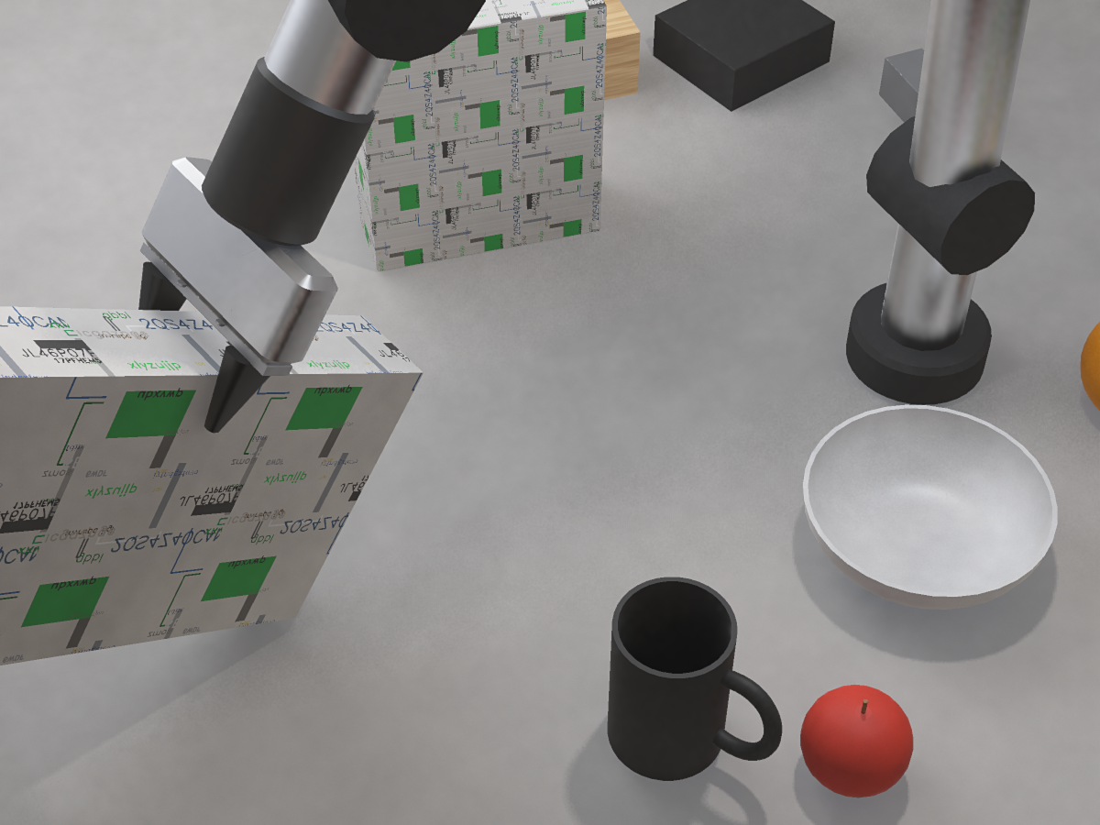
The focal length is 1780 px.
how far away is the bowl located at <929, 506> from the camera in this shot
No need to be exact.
112 centimeters.
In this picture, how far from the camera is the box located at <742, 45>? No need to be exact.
140 centimeters.
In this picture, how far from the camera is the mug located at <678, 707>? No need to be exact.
94 centimeters.
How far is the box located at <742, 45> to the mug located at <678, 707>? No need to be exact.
64 centimeters.
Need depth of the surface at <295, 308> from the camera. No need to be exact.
83 centimeters.
